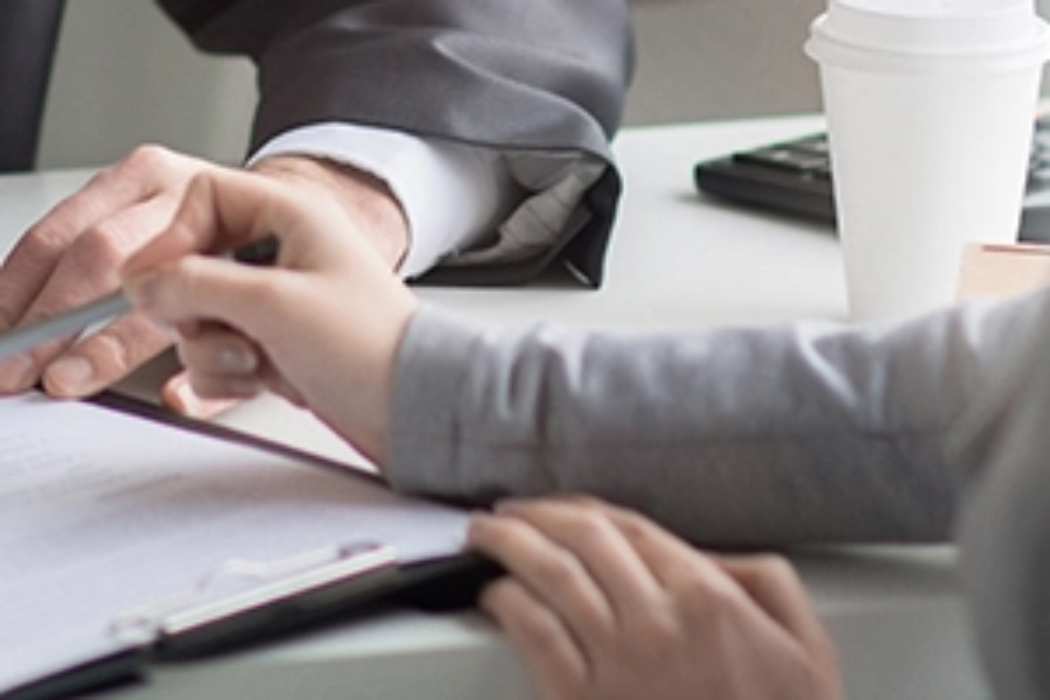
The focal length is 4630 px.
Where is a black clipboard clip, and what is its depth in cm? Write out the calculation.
Position in the image: (295, 596)
Edge pixels: (110, 631), (495, 565)
Size in the image = √((495 - 110)² + (631 - 565)²) = 391 px
Actual size ≈ 13.0 cm
Depth = focal length · actual size / size in the image = 4630 · 13.0 / 391 = 153.9 cm
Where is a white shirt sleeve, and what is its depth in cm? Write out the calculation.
Position in the image: (414, 180)
Edge pixels: (288, 131), (495, 218)
Size in the image = √((495 - 288)² + (218 - 131)²) = 225 px
Actual size ≈ 10.1 cm
Depth = focal length · actual size / size in the image = 4630 · 10.1 / 225 = 207.8 cm
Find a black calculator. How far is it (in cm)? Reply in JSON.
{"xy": [817, 187], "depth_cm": 219.6}
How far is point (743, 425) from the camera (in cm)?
162.5
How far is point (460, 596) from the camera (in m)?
1.57
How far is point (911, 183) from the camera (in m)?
1.94
